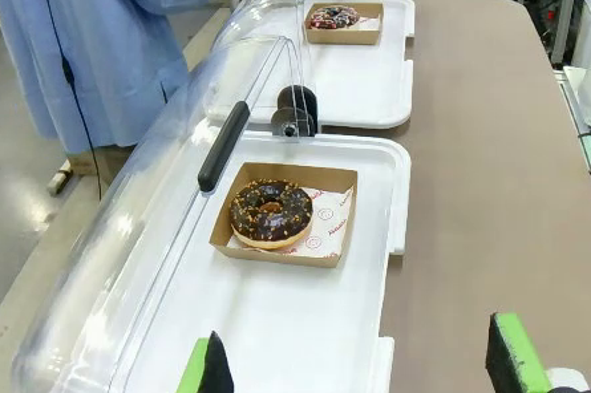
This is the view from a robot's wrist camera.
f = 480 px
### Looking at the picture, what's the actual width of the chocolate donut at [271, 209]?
It measures about 92 millimetres.

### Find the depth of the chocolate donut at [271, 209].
546 millimetres from the camera.

